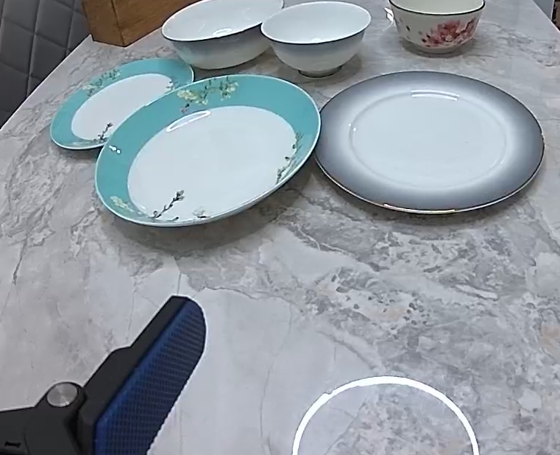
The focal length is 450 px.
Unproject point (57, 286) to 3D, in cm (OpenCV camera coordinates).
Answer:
(-18.5, 5.2, 33.9)

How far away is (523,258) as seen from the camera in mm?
277

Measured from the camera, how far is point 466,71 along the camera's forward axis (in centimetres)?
44.9

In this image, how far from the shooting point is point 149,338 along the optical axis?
0.098 m

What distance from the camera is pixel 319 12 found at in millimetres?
491

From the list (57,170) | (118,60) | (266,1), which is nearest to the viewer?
(57,170)

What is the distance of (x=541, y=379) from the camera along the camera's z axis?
0.219m

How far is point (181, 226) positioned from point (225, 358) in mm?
105

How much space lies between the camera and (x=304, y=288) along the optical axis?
0.981 ft

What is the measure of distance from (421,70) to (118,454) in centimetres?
48.0

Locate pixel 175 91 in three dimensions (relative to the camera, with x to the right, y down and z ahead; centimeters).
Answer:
(-11.3, -13.6, 44.8)

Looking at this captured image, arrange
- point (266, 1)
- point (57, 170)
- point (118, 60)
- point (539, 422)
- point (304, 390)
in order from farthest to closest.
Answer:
point (118, 60) > point (266, 1) > point (57, 170) > point (304, 390) > point (539, 422)

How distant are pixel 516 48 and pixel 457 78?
137 millimetres

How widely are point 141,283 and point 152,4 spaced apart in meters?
0.531

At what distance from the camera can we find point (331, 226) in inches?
13.05

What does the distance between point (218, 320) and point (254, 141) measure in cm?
17.9

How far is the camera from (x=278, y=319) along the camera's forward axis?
11.27 inches

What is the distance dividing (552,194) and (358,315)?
0.605 feet

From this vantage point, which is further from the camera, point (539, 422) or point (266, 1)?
point (266, 1)

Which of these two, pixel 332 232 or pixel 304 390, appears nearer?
pixel 304 390

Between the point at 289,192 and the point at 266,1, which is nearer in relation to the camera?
the point at 289,192

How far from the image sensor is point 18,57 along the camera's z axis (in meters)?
0.846

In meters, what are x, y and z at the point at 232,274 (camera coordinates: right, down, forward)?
(-0.034, 0.033, 0.318)
